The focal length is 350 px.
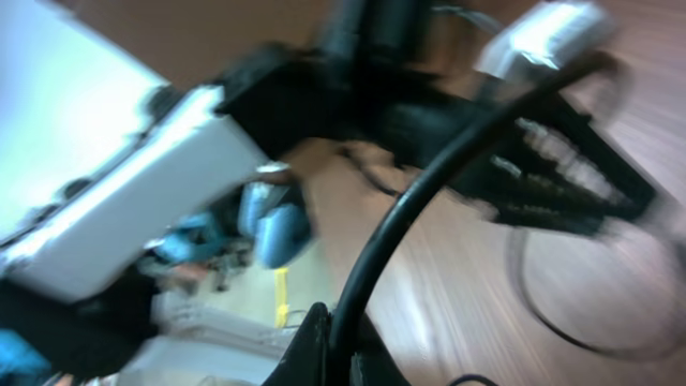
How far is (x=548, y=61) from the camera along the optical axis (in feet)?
0.644

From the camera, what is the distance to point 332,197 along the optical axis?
0.829m

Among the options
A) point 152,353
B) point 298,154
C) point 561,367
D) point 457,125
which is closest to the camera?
point 457,125

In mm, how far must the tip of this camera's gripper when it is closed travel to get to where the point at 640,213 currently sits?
141

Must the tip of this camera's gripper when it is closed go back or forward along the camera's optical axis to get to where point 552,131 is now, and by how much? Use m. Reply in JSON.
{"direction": "forward", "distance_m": 0.067}

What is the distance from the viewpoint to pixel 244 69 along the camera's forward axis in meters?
0.207

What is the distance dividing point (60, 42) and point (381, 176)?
2.061 metres

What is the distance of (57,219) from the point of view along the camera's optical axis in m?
0.215

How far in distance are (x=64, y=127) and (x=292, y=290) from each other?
1723mm

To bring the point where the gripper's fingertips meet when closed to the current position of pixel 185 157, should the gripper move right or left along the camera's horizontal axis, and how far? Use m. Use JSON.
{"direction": "left", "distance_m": 0.092}

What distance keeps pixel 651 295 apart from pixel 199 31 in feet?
2.597

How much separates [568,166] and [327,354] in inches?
5.89

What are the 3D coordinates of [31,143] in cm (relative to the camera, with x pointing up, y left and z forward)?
(30.3, 190.3, 212.8)

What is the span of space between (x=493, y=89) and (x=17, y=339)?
33.1 cm

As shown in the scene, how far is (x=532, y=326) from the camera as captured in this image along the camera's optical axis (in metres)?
0.415

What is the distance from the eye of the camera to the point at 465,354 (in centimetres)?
45.5

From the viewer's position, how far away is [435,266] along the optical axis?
54.7 centimetres

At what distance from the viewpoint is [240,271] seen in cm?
279.1

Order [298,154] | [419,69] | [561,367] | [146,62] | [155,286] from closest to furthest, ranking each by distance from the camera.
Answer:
[419,69], [155,286], [561,367], [146,62], [298,154]

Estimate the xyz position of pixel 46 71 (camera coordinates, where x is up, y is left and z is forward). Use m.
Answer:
(0.667, 1.616, 1.900)

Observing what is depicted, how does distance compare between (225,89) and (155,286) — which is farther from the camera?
(155,286)

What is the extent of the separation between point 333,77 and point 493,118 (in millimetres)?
142

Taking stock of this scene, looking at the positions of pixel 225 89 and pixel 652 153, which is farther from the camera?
pixel 652 153

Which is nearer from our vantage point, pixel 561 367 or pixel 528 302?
pixel 561 367

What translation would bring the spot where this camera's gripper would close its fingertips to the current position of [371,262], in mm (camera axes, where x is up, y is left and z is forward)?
(18, -8, -13)

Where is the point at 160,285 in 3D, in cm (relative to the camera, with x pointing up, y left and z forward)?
(-8.7, 16.7, 32.3)

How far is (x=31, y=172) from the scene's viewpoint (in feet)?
7.332
